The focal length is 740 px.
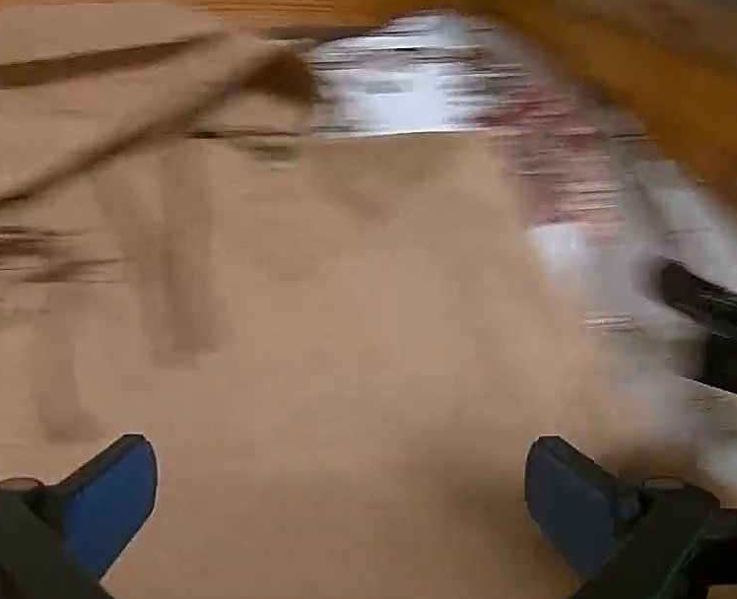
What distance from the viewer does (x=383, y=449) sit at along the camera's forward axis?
36.3 centimetres

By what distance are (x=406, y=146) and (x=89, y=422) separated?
0.905 feet

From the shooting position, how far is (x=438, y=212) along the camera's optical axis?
46.8 cm

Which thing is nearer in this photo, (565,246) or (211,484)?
(211,484)

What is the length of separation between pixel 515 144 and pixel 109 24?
303 mm

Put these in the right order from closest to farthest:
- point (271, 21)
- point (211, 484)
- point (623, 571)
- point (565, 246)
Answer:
point (623, 571) < point (211, 484) < point (565, 246) < point (271, 21)

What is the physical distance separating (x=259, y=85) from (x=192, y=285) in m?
0.181

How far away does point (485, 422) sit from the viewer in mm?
381

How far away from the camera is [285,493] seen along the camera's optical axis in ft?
1.101

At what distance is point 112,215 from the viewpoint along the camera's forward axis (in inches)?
16.60

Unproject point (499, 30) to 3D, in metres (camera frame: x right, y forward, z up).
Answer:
(0.115, 0.601, 0.234)

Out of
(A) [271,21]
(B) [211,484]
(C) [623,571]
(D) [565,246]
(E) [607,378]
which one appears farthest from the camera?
(A) [271,21]

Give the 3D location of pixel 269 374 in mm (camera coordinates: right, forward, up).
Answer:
(-52, 380, -40)

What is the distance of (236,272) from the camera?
0.417 meters

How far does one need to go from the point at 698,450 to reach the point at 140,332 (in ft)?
0.984

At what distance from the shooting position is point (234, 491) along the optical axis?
0.332 m

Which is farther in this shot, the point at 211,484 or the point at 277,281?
the point at 277,281

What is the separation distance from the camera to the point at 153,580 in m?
0.289

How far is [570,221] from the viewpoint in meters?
0.491

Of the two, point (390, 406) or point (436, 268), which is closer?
point (390, 406)

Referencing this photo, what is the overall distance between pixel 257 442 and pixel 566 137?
1.111 feet

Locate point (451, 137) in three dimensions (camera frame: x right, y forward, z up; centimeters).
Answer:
(5.6, 48.1, 10.8)

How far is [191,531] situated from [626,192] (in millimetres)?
407
